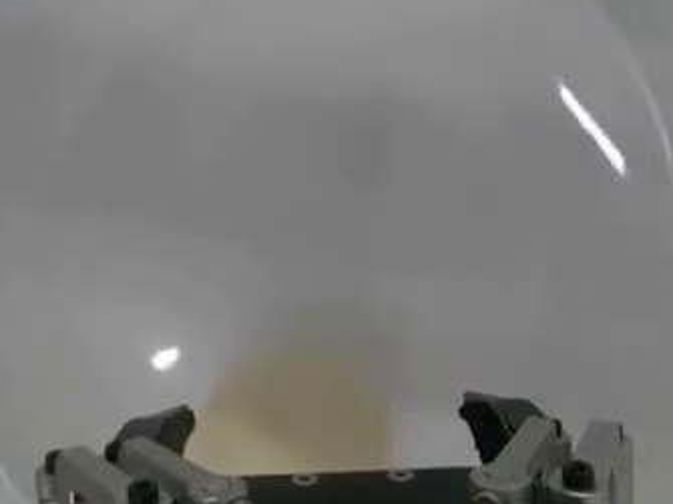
[INFO] true distance the spot at pixel 382,171 to the spot at pixel 27,492: 205 millimeters
[INFO] distance camera to the spot at pixel 382,171: 301 millimeters
[INFO] Euclidean the spot at pixel 350,418–the spot at pixel 53,219: 155 millimeters
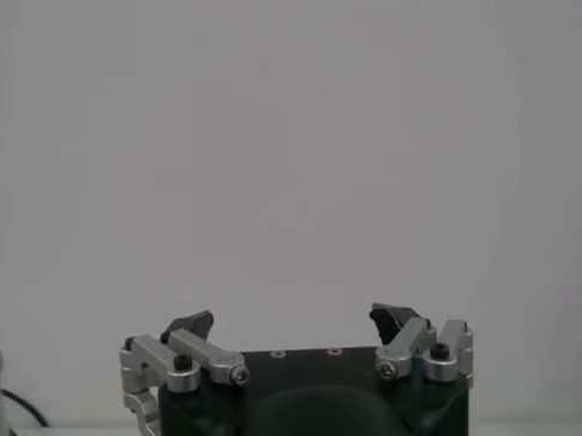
[INFO] true distance the spot at pixel 199,147 to the spot at pixel 304,108: 132 millimeters
[INFO] distance camera to the spot at pixel 93,198: 490 millimeters
[INFO] Euclidean the spot at pixel 295,181–the spot at pixel 93,198: 262 millimeters
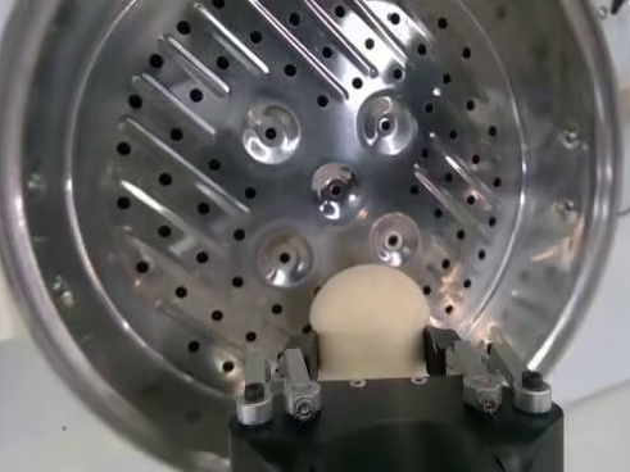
[INFO] true distance the spot at pixel 236,227 to the spot at pixel 257,78: 84 millimeters
[INFO] distance camera to the spot at pixel 517,22: 242 millimeters
[INFO] Euclidean the spot at pixel 184,293–the spot at pixel 54,352: 86 millimeters
